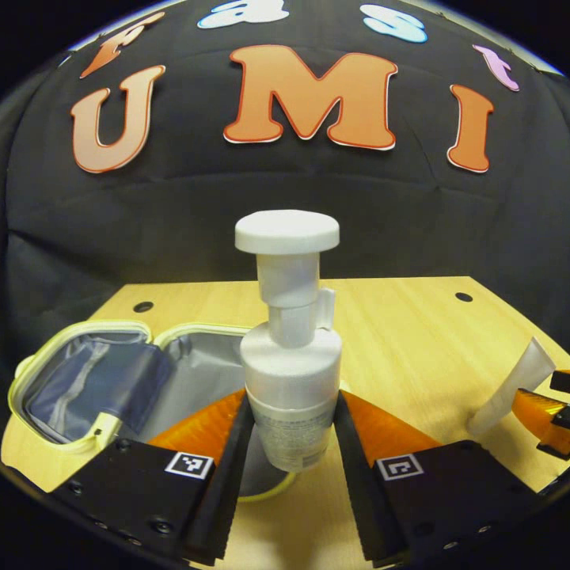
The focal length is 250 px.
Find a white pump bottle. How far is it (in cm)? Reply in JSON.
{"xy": [290, 347], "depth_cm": 10.2}
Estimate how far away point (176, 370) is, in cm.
37.9
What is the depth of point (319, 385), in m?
0.10
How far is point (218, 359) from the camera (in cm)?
41.2
